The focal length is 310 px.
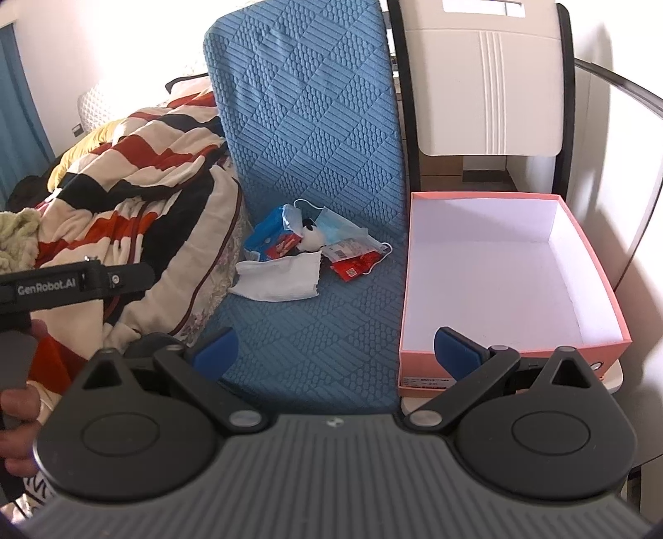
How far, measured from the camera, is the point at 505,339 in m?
0.419

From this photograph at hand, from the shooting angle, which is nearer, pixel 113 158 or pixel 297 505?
pixel 297 505

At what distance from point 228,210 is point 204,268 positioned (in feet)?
0.476

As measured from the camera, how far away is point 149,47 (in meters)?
1.154

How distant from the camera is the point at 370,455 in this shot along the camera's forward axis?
4.6cm

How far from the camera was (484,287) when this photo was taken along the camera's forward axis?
1.653 ft

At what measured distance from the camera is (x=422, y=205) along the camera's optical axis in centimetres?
56.7

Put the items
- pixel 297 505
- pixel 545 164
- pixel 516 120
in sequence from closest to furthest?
pixel 297 505 < pixel 516 120 < pixel 545 164

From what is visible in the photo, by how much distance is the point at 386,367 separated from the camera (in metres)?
0.434

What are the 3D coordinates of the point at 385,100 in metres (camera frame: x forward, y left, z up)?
(0.482, -0.084, 0.270)

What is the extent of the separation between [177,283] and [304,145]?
1.170ft

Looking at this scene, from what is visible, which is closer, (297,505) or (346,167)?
(297,505)

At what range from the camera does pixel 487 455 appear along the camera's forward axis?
43 mm

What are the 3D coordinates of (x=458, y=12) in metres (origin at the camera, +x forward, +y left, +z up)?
(0.366, -0.206, 0.411)

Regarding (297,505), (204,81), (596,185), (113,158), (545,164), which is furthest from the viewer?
(204,81)

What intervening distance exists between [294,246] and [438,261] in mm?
286

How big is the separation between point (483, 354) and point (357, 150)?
0.524 m

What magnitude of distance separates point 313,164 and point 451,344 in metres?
0.547

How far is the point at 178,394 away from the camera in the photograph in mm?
69

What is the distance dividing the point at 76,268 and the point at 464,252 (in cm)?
60.7

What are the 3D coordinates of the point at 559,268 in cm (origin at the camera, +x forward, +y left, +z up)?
(48.7, -43.6, -2.4)

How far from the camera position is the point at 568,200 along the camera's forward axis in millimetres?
678

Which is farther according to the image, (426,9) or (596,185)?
(596,185)
